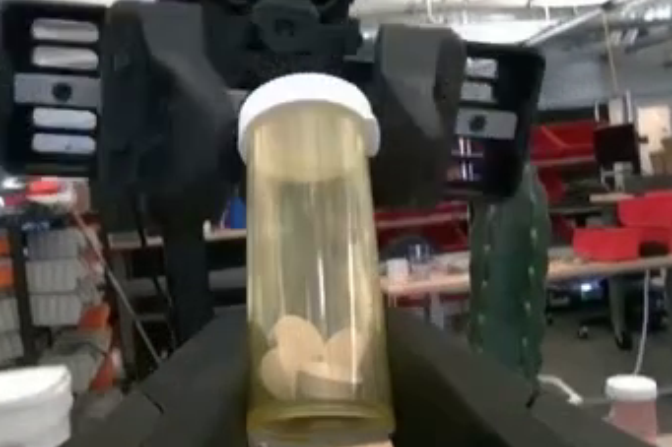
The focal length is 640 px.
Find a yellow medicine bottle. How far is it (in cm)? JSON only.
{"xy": [306, 300], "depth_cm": 9.7}
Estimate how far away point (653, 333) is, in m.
3.67
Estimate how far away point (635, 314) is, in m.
3.74
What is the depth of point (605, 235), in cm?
262.5
